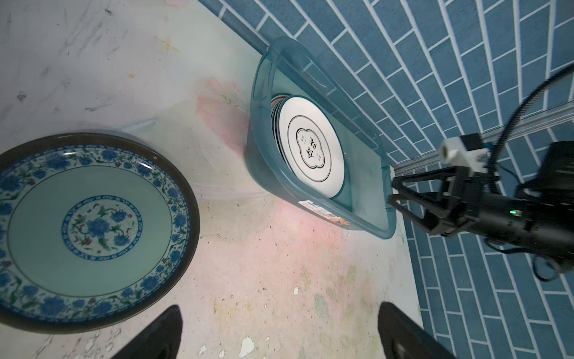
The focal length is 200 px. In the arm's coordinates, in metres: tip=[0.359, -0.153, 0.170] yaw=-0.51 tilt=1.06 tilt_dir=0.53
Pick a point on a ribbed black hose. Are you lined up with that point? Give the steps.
Ribbed black hose: pixel (491, 166)
Going straight down, the gripper lands at: (175, 291)
Offset right in the image ≈ 0.293 m
Offset up in the image ≈ 0.141 m
Image right, in the arm's axes = (cos(yaw), sin(yaw)) = (cos(-0.51), sin(-0.51)) = (0.873, -0.488)
Image up, in the arm's axes = (-sin(yaw), cos(yaw)) = (0.488, 0.873)
Move = offset right × image right + offset up × image up = 0.293 × (0.873, -0.488) + 0.141 × (0.488, 0.873) = (0.325, -0.020) m
Goal = tip + move = (0.359, -0.153) + (0.325, -0.020) = (0.684, -0.173) m
Distance to move = √(0.325² + (-0.020)²) = 0.326 m
Lined up (within 0.02 m)? 0.326 ≥ 0.02, so no
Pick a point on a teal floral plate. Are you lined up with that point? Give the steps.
Teal floral plate: pixel (100, 213)
Going straight down, the gripper lands at: (175, 291)
Offset right in the image ≈ -0.075 m
Offset up in the image ≈ 0.063 m
Image right, in the arm's axes = (cos(yaw), sin(yaw)) = (cos(-0.51), sin(-0.51)) = (0.873, -0.488)
Image up, in the arm's axes = (-sin(yaw), cos(yaw)) = (0.488, 0.873)
Move = offset right × image right + offset up × image up = -0.075 × (0.873, -0.488) + 0.063 × (0.488, 0.873) = (-0.035, 0.092) m
Goal = tip + move = (0.359, -0.153) + (-0.035, 0.092) = (0.324, -0.061) m
Distance to move = √((-0.035)² + 0.092²) = 0.098 m
Lined up (within 0.02 m)? 0.098 ≥ 0.02, so no
